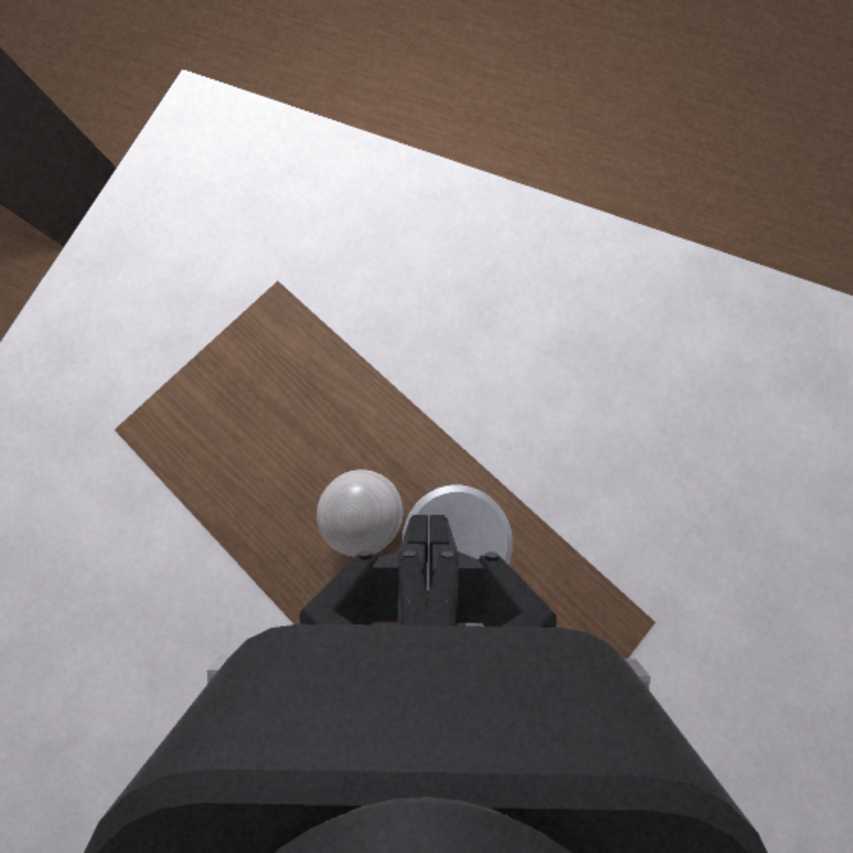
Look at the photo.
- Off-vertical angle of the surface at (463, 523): 90 degrees
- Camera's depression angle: 79 degrees
